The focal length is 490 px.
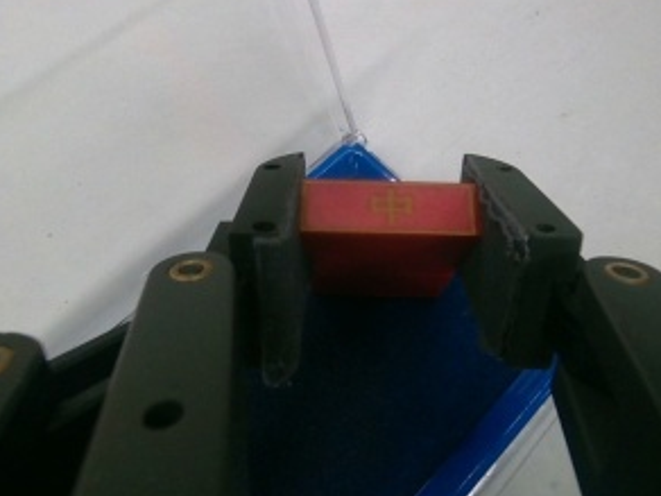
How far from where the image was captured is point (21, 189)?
0.503 feet

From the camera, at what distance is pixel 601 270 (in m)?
0.076

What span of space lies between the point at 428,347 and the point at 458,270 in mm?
23

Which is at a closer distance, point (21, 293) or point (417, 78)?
point (21, 293)

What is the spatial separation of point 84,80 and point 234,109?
0.053 m

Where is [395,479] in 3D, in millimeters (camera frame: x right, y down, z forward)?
(14, 51, 108)

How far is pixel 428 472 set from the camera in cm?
10.9

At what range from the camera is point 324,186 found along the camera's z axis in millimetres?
101

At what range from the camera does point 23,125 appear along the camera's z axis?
162 millimetres

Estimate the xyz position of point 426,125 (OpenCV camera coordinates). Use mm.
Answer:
(32, -40, 160)

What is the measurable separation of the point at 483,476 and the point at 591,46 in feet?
0.498

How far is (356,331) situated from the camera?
0.122 meters

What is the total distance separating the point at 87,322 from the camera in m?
0.137

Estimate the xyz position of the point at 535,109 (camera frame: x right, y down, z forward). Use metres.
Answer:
(0.069, -0.047, 0.162)

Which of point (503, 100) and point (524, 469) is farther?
point (503, 100)

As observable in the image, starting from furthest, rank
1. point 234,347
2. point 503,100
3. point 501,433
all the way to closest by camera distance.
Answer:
point 503,100 > point 501,433 > point 234,347

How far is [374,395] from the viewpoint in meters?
0.116

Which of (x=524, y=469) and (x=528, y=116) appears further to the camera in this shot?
(x=528, y=116)

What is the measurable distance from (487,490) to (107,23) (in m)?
0.194

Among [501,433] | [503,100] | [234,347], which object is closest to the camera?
[234,347]

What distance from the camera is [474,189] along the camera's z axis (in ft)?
0.335

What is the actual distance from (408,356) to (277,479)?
4.1cm

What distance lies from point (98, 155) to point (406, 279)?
0.107m
